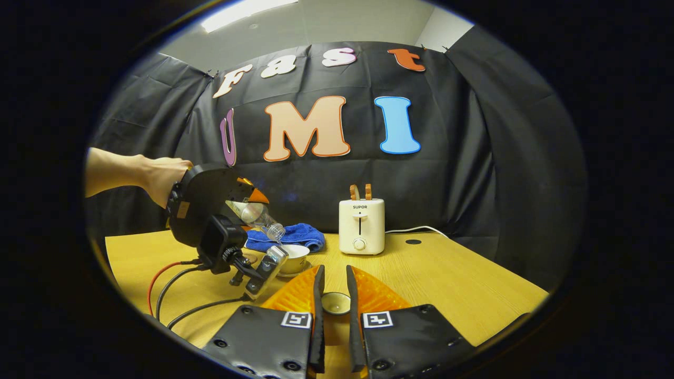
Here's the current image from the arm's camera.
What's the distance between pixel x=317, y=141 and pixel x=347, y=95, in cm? 29.0 cm
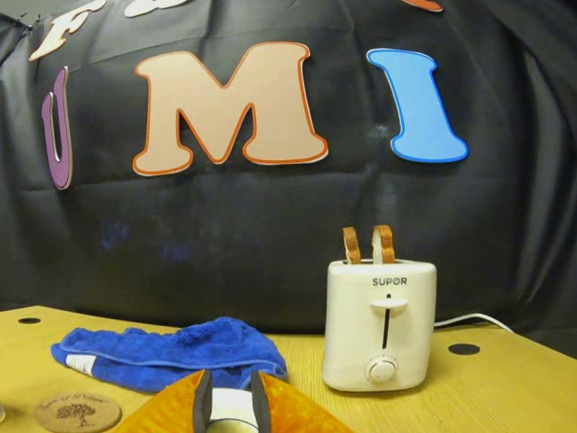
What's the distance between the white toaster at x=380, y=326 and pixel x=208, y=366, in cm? 20.7 cm
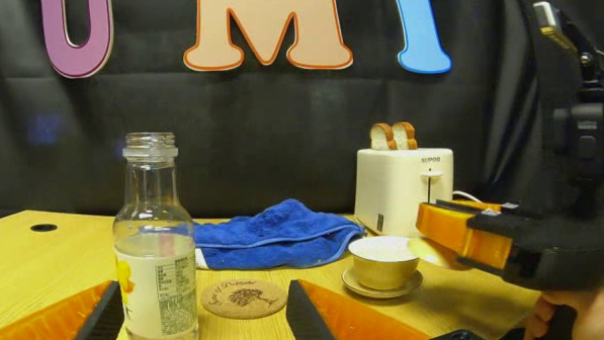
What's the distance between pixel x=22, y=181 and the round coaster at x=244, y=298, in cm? 57.2 cm
